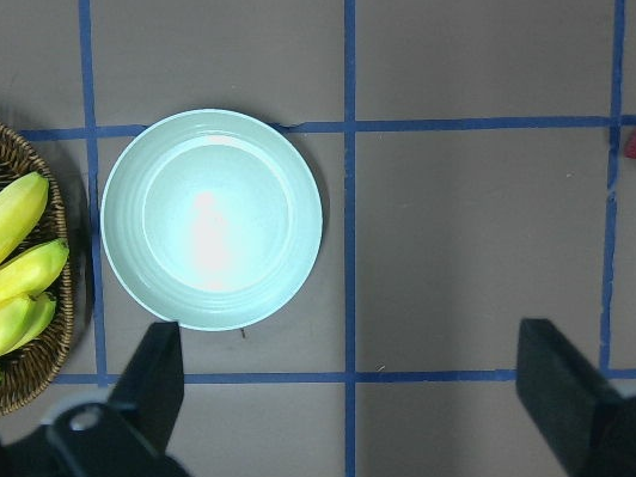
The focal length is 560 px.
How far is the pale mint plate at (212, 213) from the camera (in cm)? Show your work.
Real size ≈ 19.6 cm
Edges: (107, 185), (315, 254)
Size in pixels = √((315 - 107)² + (254 - 185)²) = 219 px
Distance = focal length · real size / size in pixels = 560 · 19.6 / 219 = 50.1 cm
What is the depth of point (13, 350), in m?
0.534
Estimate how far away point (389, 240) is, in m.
0.519
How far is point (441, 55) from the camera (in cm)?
50.0
